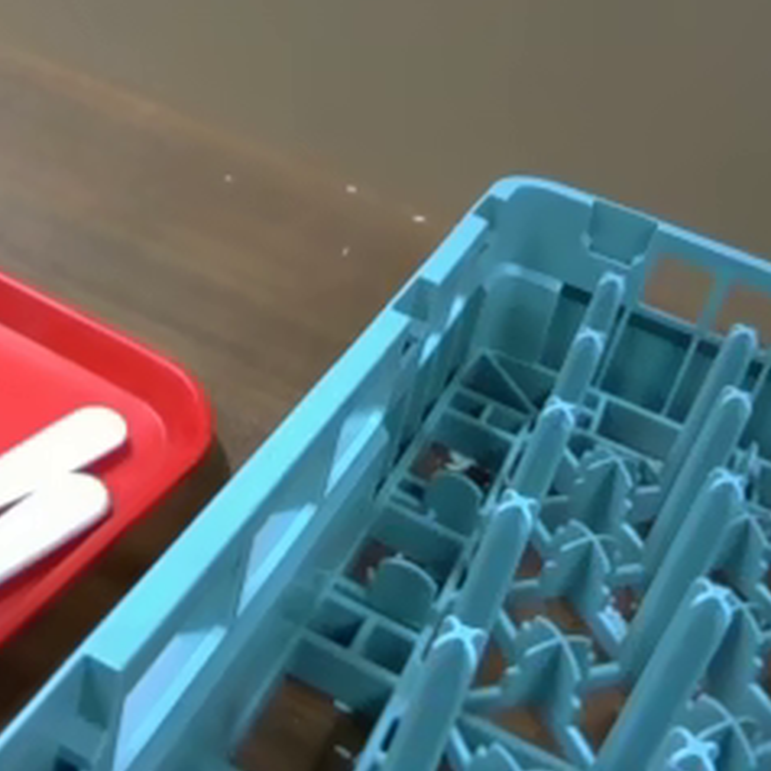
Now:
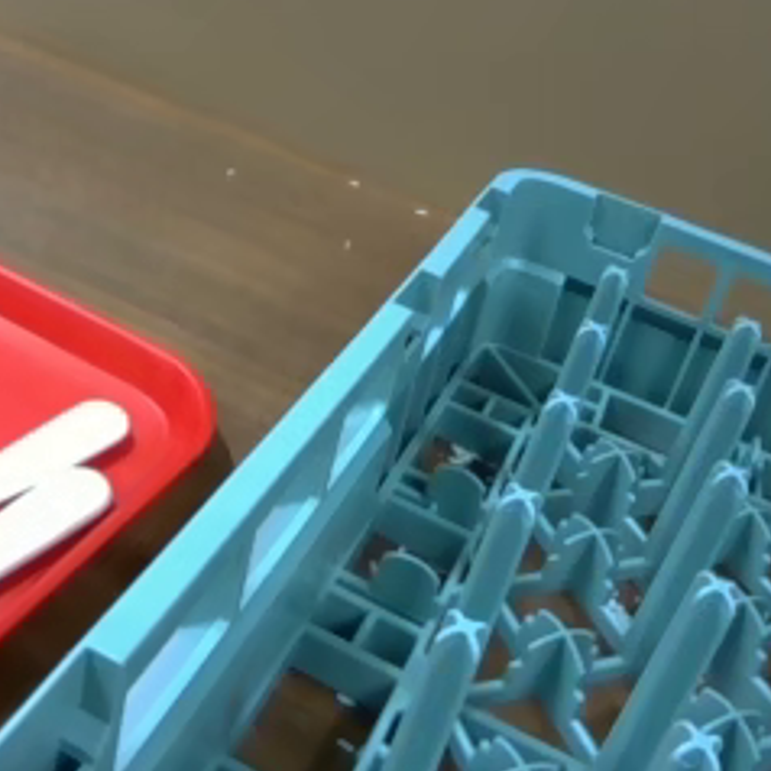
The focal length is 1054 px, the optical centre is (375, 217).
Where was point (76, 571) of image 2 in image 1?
[73, 577]
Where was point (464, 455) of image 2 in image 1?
[462, 461]
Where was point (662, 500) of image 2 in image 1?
[659, 506]
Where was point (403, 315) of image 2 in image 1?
[401, 322]
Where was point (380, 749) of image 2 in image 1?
[377, 756]
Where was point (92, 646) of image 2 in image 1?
[90, 652]
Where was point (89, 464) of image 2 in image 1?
[86, 470]
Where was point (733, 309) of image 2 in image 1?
[730, 316]
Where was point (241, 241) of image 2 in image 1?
[239, 247]
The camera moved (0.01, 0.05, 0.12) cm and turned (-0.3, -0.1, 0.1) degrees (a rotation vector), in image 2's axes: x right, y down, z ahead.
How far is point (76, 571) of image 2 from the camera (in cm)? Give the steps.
Match in image 1: (73, 577)
Lens distortion: small
With the camera's turn undone = (73, 577) rotated by (0.3, 0.1, -0.1) degrees = (76, 571)
Parallax in x = 76 - 76 = 0 px, too small to triangulate
Depth ≈ 31.8 cm
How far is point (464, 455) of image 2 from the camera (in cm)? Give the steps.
Match in image 1: (462, 461)
Lens distortion: small
With the camera's turn undone = (462, 461) rotated by (0.3, 0.1, -0.1) degrees = (464, 455)
Parallax in x = 464 - 464 = 0 px, too small to triangulate
Depth ≈ 43.1 cm
